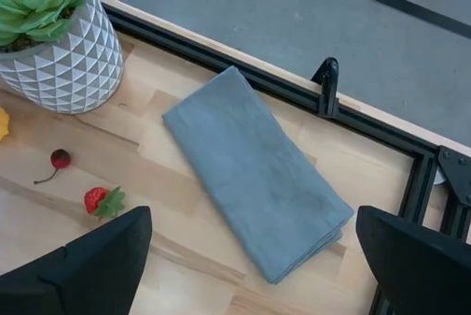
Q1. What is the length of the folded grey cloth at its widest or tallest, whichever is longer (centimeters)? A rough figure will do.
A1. 24

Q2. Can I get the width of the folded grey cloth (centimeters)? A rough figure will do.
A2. 12

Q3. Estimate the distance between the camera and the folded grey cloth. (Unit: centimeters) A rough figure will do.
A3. 36

